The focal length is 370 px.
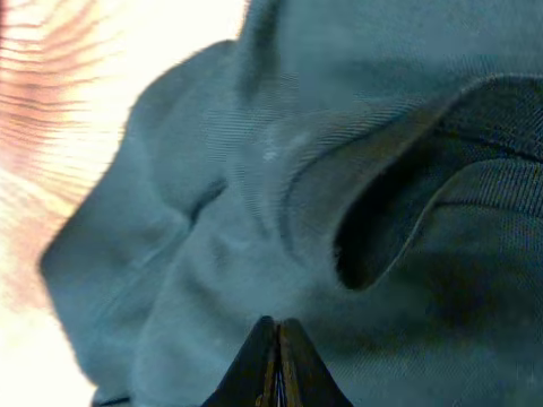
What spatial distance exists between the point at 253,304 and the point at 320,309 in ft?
0.08

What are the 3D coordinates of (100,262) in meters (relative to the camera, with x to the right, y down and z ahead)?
(-0.086, 0.030, 0.184)

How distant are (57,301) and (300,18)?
178mm

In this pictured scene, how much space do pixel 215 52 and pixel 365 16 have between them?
6.3 cm

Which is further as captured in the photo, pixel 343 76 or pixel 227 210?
pixel 227 210

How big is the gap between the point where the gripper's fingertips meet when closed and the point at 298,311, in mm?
32

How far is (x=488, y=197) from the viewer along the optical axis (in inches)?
3.98

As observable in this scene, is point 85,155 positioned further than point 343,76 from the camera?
Yes

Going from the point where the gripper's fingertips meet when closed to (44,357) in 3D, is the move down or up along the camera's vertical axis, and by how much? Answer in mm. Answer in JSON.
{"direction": "down", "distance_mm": 65}

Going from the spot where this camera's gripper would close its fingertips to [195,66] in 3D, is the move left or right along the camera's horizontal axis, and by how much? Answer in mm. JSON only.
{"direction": "left", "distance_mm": 33}

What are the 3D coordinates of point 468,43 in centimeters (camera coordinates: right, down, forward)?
(5.7, -4.6, 10.4)

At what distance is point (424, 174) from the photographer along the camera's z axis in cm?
11.0

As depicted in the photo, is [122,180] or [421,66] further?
[122,180]

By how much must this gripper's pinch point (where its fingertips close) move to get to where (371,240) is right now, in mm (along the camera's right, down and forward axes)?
(30, -23, 21)

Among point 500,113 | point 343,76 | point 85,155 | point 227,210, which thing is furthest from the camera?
point 85,155

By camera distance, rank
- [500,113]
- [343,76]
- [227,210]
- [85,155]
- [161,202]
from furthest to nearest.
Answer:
[85,155] → [161,202] → [227,210] → [343,76] → [500,113]

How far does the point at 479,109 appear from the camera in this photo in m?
0.10

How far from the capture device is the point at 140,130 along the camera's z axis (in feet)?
0.55

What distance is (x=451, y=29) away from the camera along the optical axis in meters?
0.11

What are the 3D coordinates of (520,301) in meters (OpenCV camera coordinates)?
(0.070, 0.027, 0.101)

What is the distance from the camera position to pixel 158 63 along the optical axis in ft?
0.58

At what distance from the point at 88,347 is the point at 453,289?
167mm

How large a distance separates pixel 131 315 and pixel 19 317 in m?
0.14

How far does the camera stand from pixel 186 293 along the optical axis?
0.15 metres

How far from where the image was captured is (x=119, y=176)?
0.19 m

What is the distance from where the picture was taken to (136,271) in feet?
0.57

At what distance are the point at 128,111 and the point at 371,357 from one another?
15.9cm
